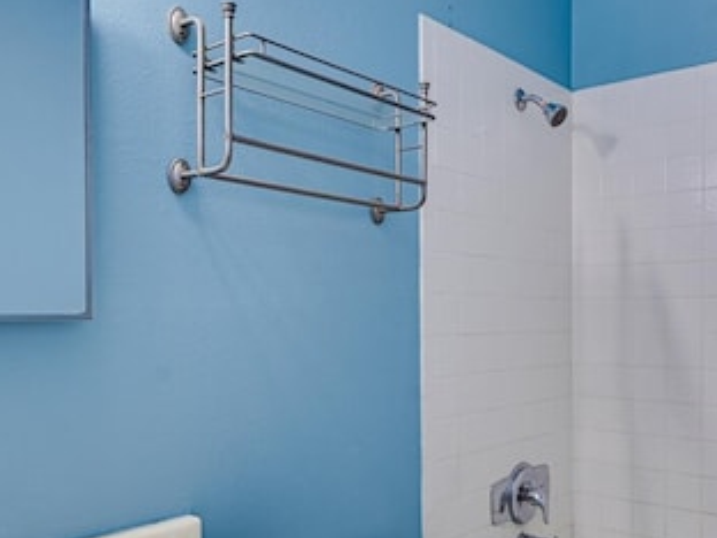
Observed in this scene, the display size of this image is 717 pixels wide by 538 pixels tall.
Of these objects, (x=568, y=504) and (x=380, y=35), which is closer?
(x=380, y=35)

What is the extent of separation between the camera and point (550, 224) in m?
2.37

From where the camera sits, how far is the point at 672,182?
2273mm

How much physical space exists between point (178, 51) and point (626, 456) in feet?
6.07

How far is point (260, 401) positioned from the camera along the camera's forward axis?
1461 mm

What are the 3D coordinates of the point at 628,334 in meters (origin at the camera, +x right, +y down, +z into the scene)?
(0.92, 0.22, 2.33)

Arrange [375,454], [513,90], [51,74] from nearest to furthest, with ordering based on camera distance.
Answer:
1. [51,74]
2. [375,454]
3. [513,90]

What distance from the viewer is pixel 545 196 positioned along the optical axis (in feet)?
7.76

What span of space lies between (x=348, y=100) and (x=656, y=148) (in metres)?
1.19

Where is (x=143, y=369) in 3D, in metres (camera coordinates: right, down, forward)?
(-0.37, 0.18, 1.28)

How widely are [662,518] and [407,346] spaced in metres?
1.14

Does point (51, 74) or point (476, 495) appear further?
point (476, 495)

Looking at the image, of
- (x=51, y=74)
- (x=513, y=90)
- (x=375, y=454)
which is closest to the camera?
(x=51, y=74)

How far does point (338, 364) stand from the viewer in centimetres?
162

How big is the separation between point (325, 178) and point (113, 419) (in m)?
0.68

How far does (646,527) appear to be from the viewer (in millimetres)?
2241

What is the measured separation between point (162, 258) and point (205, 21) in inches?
18.1

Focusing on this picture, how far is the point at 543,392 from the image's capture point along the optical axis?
2.28 metres

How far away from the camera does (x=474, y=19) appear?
211 cm

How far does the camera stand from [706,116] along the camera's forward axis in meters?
2.21

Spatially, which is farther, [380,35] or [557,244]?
[557,244]

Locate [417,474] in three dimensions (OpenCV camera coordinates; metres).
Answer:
(0.16, 0.53, 1.81)

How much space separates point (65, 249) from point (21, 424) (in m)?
0.27
